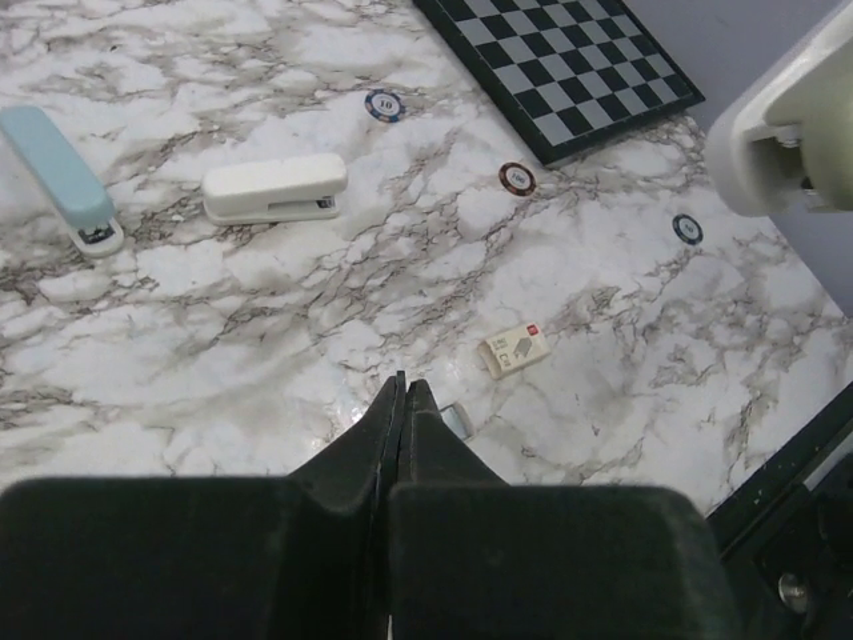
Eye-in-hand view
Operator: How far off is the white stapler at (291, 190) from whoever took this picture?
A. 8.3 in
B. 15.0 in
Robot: B. 15.0 in
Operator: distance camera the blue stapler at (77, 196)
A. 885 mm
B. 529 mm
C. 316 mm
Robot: C. 316 mm
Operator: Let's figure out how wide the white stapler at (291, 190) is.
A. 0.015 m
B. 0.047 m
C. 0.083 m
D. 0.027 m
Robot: B. 0.047 m
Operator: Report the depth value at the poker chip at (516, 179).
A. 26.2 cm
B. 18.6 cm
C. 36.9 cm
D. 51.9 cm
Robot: D. 51.9 cm
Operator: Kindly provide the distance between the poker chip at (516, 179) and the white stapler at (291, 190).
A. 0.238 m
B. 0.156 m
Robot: A. 0.238 m
